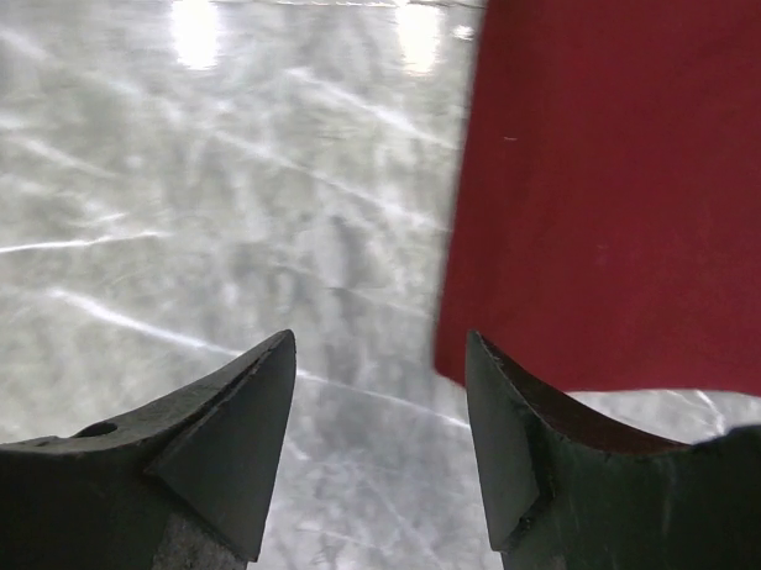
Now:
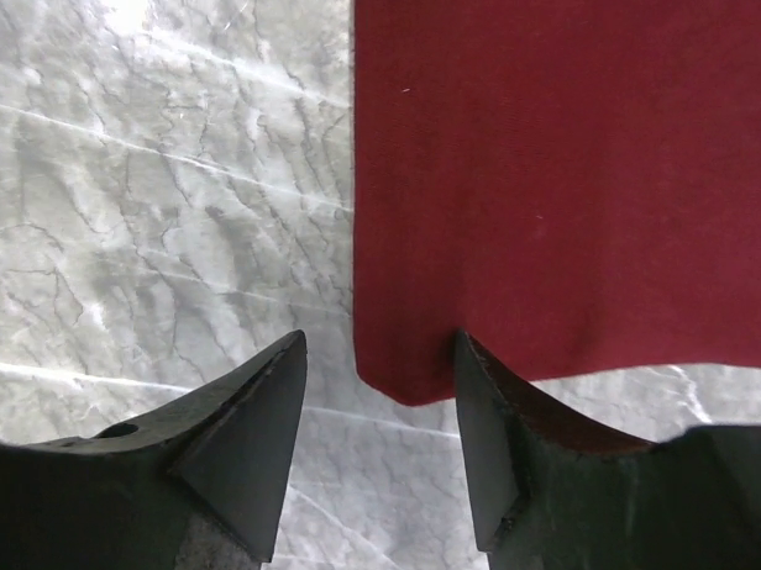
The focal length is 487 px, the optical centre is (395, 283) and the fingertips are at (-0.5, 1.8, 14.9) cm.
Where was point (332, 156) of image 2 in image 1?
[437, 185]
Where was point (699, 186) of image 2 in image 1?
[735, 235]
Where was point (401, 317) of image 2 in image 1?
[475, 322]
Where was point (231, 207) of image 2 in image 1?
[352, 218]
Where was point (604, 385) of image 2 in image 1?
[641, 407]
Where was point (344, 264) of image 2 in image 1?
[433, 274]
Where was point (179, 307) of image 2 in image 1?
[297, 296]
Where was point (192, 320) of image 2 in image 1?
[305, 307]
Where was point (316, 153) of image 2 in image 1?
[424, 182]
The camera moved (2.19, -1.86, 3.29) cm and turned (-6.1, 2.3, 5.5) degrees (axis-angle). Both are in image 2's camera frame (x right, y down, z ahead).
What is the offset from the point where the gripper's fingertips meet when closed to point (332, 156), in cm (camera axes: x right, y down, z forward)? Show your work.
Same point in image 1: (437, 185)
Lens distortion: small
With the camera's turn undone = (437, 185) rotated by (6.1, -2.3, -5.5) degrees = (406, 127)
Shift in x = 406 − 332 = 74 px
Pixels from centre = 406 − 395 = 11 px
Depth = (focal length × move right − pixels from centre × move ahead) ÷ shift = (487 × 2.19 − 11 × 3.29) ÷ 74 = (1066.53 − 36.19) ÷ 74 = 1030.34 ÷ 74 = 13.9 cm
Right of the camera = (x − centre x) × depth ÷ focal length = (332 − 395) × 13.9 ÷ 487 = -1.8 cm
Down from the camera = (y − centre y) × depth ÷ focal length = (156 − 283) × 13.9 ÷ 487 = -3.6 cm
From the fingertips = (right, down, depth) − fingertips = (-1.8, -3.6, 13.9) − (-0.5, 1.8, 14.9) = (-1.3, -5.4, -1.0) cm
Between the fingers? no
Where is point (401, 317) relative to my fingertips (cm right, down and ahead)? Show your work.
Same point in image 1: (475, 322)
Lens distortion: small
With the camera's turn undone = (475, 322) rotated by (6.1, -2.3, -5.5) degrees = (456, 263)
Shift in x = 456 − 401 = 55 px
Pixels from centre = 456 − 395 = 61 px
Depth = (focal length × move right − pixels from centre × move ahead) ÷ shift = (487 × 2.19 − 61 × 3.29) ÷ 55 = (1066.53 − 200.69) ÷ 55 = 865.84 ÷ 55 = 15.7 cm
Right of the camera = (x − centre x) × depth ÷ focal length = (401 − 395) × 15.7 ÷ 487 = 0.2 cm
Down from the camera = (y − centre y) × depth ÷ focal length = (317 − 283) × 15.7 ÷ 487 = 1.1 cm
From the fingertips = (right, down, depth) − fingertips = (0.2, 1.1, 15.7) − (-0.5, 1.8, 14.9) = (0.7, -0.7, 0.8) cm
Between the fingers? maybe
